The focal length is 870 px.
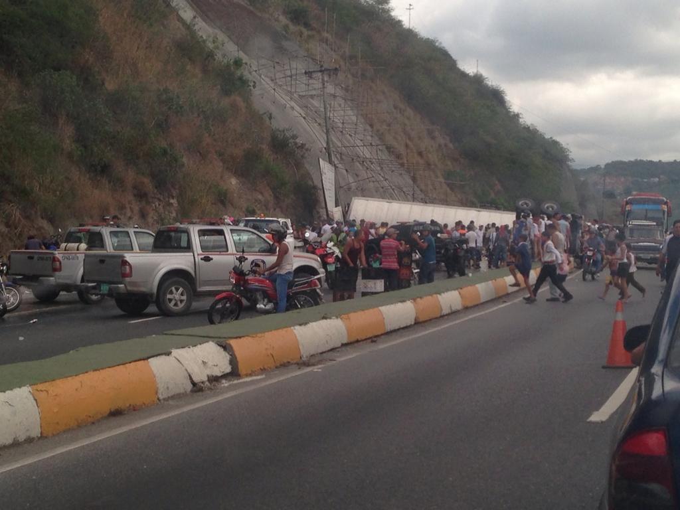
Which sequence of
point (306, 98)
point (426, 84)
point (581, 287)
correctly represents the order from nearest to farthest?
point (581, 287) < point (306, 98) < point (426, 84)

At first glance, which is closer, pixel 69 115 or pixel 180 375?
pixel 180 375

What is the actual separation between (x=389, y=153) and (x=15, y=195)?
124 ft

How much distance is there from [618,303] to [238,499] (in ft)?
23.9

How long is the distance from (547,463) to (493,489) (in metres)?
0.81

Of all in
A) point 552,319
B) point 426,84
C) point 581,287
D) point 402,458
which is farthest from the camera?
point 426,84

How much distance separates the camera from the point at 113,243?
2030 centimetres

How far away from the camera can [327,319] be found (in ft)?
41.4

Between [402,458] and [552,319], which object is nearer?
[402,458]

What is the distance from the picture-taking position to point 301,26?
219ft

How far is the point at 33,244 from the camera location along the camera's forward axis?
21.9m

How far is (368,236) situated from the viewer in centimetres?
2555

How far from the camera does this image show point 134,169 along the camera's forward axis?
3453 centimetres

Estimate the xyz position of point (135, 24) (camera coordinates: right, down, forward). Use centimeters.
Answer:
(-972, -1099, 4131)

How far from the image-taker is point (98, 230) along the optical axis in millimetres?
20234

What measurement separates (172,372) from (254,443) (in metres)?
2.23

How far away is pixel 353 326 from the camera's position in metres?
13.2

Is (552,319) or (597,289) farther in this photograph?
(597,289)

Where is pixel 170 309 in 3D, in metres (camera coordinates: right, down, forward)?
(-3.34, 1.07, 17.09)

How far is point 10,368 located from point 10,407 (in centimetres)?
141

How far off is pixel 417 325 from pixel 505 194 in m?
63.5

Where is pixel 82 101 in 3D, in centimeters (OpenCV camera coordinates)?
(-970, -577, 3272)

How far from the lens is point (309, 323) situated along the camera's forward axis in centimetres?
1216
